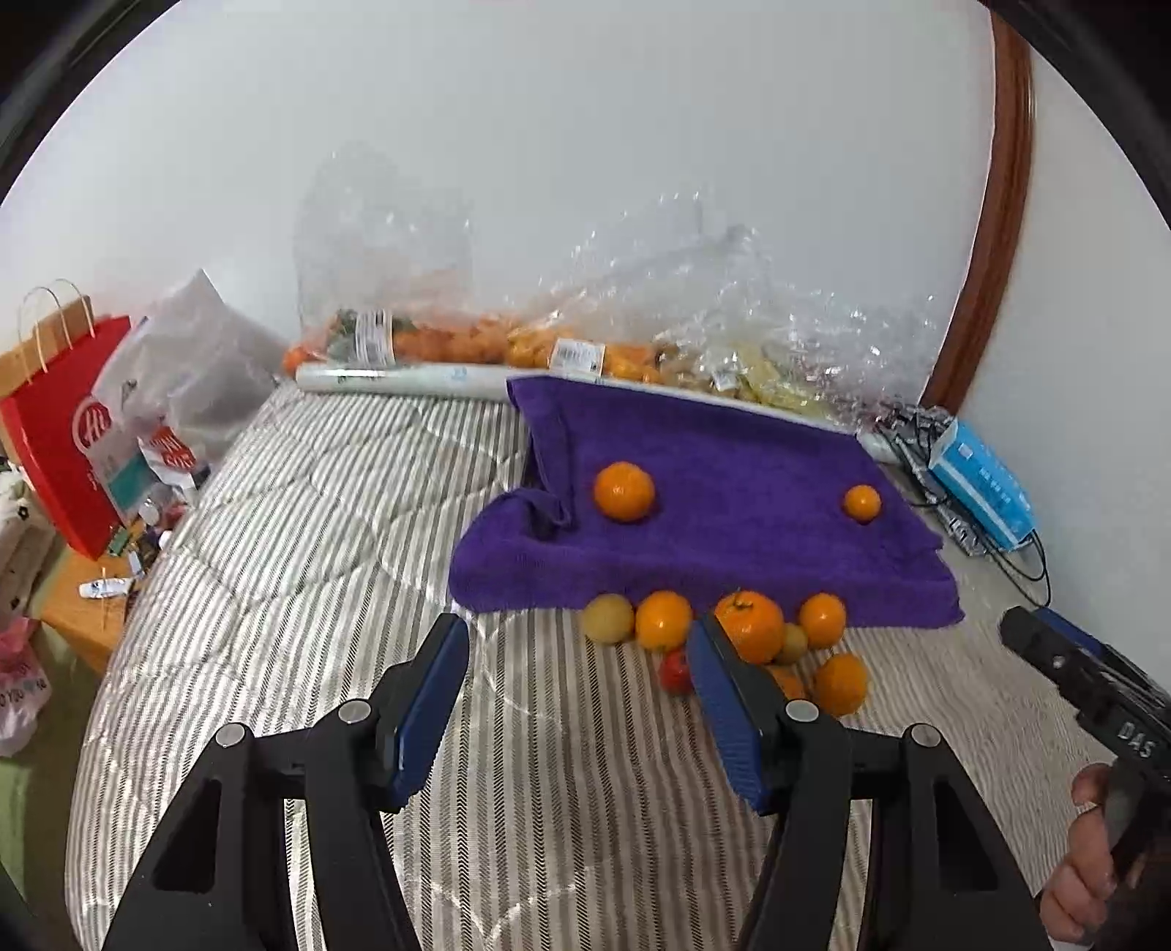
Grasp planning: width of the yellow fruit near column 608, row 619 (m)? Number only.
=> 0.029
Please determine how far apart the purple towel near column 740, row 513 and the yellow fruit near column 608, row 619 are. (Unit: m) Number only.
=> 0.160
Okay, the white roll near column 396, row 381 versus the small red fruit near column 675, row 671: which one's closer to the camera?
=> small red fruit
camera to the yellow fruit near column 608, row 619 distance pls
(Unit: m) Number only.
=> 0.228
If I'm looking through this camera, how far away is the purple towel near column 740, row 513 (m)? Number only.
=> 0.332
